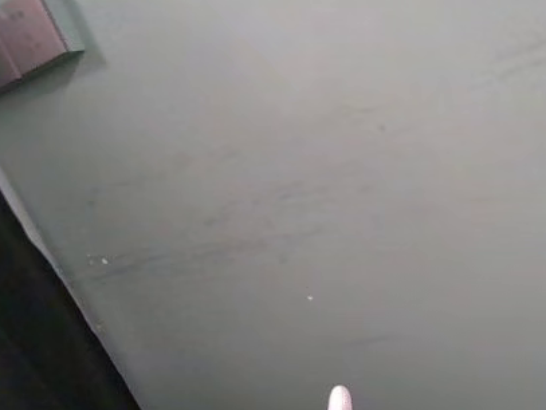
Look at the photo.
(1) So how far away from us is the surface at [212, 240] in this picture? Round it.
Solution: 80cm.
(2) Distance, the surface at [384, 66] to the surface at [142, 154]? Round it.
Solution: 37cm.
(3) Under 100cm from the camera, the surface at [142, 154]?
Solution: Yes.
